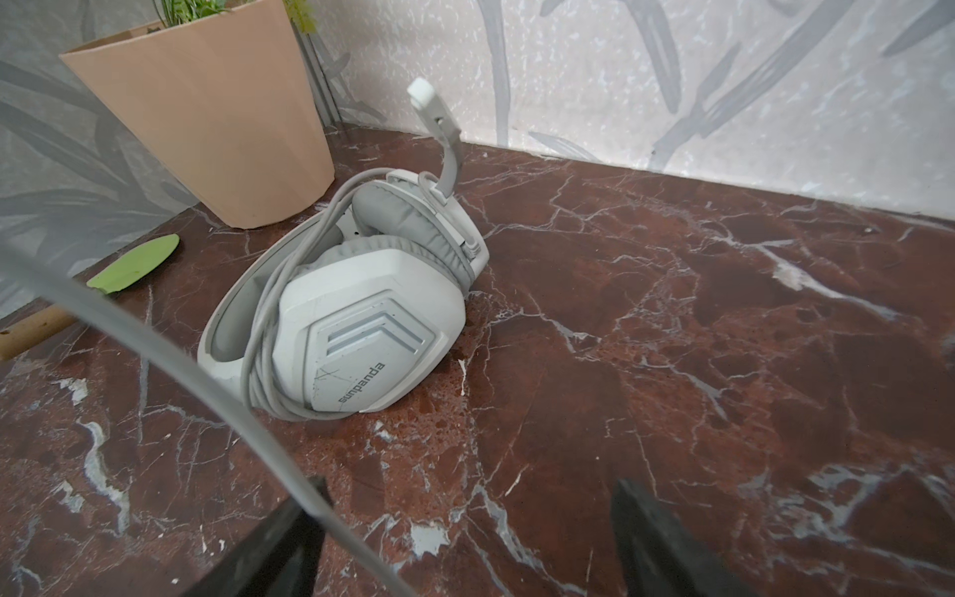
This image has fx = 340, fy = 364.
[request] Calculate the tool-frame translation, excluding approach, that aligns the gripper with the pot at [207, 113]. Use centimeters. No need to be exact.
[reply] Shift 23 centimeters to the left and 9 centimeters up.
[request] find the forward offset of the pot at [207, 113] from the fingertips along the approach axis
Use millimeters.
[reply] 289 millimeters ahead.
